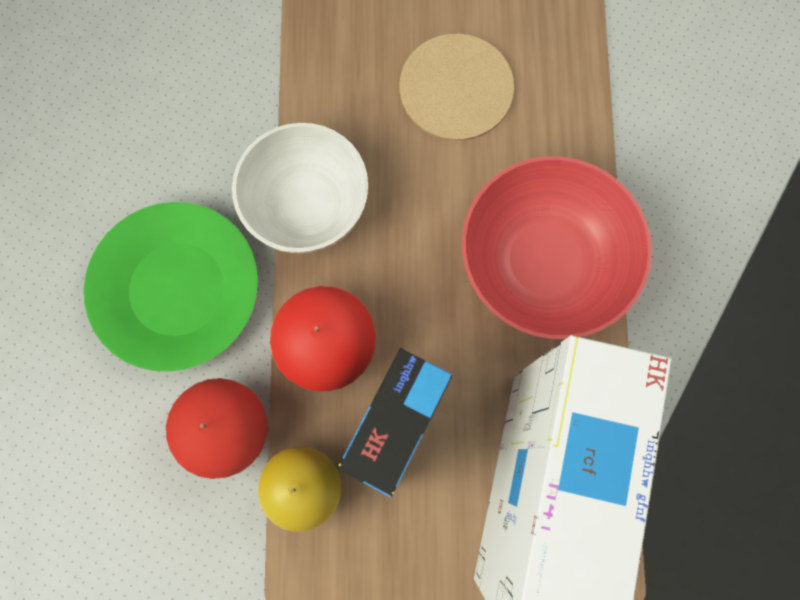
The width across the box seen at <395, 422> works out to 3.6 cm.
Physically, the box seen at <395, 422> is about 8.2 cm in length.
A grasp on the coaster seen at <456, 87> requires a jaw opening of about 10.1 cm.
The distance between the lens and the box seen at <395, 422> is 45.2 cm.
